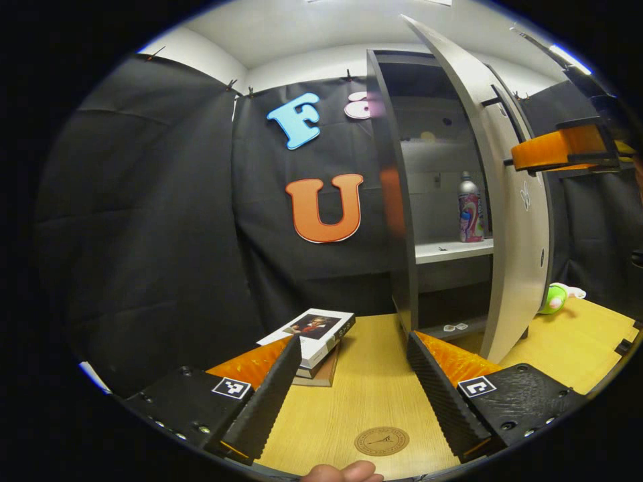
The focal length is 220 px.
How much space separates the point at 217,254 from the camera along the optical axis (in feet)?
2.548

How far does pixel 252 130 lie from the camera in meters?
0.880

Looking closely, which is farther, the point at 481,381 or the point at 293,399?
the point at 293,399

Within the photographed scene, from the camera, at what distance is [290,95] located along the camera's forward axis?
85.4 centimetres

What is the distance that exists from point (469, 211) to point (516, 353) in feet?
1.507

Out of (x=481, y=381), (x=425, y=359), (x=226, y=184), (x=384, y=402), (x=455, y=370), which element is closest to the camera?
(x=481, y=381)

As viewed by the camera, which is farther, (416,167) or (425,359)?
(416,167)

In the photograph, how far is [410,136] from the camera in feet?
1.980

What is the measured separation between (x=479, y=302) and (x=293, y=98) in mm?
1248

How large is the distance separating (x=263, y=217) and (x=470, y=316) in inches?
33.05

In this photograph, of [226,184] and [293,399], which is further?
[226,184]

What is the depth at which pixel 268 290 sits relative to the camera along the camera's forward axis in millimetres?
927

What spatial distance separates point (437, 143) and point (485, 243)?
1.466 ft

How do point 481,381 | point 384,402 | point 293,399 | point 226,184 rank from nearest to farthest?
1. point 481,381
2. point 384,402
3. point 293,399
4. point 226,184

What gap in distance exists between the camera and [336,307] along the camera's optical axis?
0.858 meters

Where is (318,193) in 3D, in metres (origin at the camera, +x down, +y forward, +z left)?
(-0.218, 0.844, 0.016)

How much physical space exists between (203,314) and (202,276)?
0.168m

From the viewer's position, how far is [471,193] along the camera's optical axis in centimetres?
41.1

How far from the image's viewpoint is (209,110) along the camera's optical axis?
70.1cm

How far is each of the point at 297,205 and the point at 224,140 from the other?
49.7 centimetres

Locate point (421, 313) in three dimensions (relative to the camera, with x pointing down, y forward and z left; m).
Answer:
(0.222, 0.492, -0.258)

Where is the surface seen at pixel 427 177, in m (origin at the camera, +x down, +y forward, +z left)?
(-0.243, 0.612, -0.341)

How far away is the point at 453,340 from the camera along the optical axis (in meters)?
0.468
